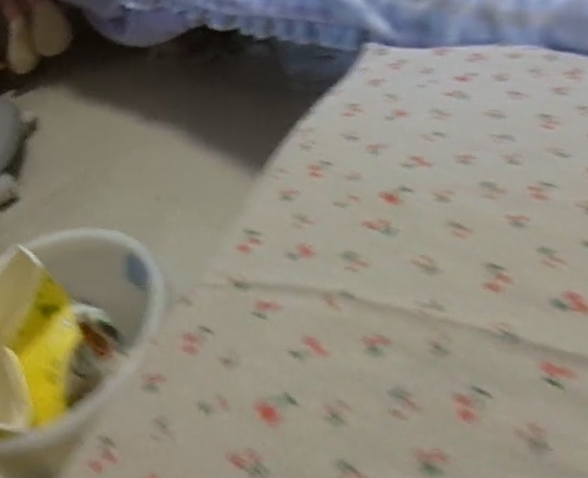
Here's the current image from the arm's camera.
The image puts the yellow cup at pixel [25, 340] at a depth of three hundred eighty-two millimetres.
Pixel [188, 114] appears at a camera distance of one thousand two hundred twenty-eight millimetres.
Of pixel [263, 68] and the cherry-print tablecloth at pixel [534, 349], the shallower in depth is the cherry-print tablecloth at pixel [534, 349].
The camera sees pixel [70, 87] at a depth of one thousand five hundred fourteen millimetres.
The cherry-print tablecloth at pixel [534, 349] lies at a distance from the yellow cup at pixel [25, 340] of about three hundred six millimetres.
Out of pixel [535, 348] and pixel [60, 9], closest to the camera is pixel [535, 348].
